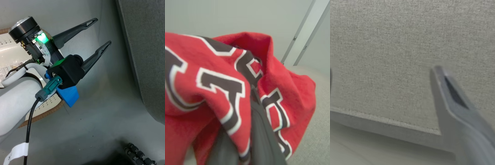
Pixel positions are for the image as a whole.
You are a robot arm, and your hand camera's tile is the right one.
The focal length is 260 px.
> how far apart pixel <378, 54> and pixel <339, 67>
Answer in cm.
Approximately 6.4 centimetres.
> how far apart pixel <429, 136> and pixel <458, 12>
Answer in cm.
Approximately 19.2 centimetres.
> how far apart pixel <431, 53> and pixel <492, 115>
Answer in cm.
Approximately 10.5 centimetres.
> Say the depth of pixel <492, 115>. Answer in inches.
It's about 12.4 inches away.
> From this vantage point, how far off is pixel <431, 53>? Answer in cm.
Around 28.0 centimetres.
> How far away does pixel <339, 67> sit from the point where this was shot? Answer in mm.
It's about 328 millimetres away.
